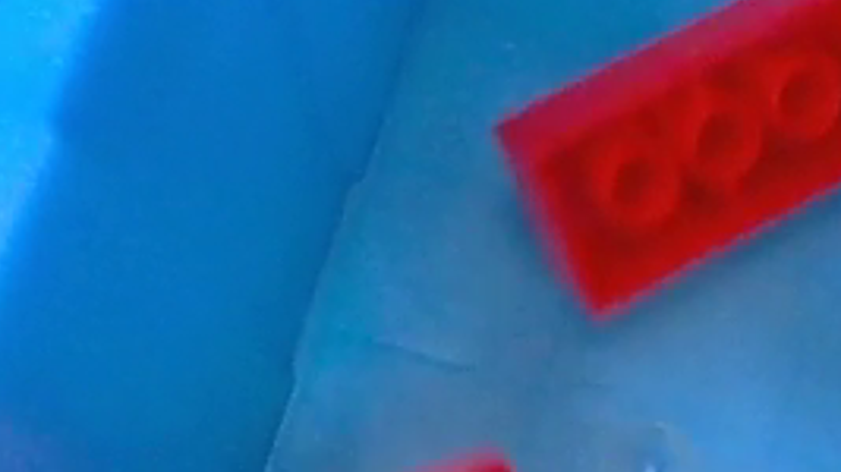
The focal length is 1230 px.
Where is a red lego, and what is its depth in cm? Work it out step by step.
Pixel: (688, 143)
Edges: (670, 36), (768, 223)
Size in the image = sqrt((768 - 670)**2 + (223 - 36)**2) = 211 px
Actual size ~ 3.3 cm
Depth = focal length * actual size / size in the image = 1230 * 3.3 / 211 = 19.2 cm
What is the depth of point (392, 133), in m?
0.22
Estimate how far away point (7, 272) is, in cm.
10.5
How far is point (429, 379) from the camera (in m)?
0.21
